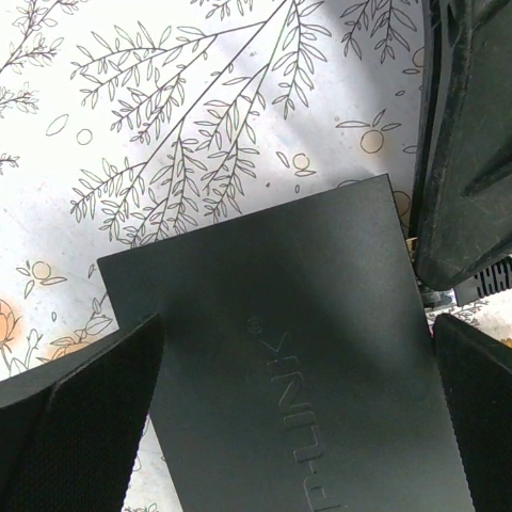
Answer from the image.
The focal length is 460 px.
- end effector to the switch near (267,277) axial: 0.009 metres
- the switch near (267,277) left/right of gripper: left
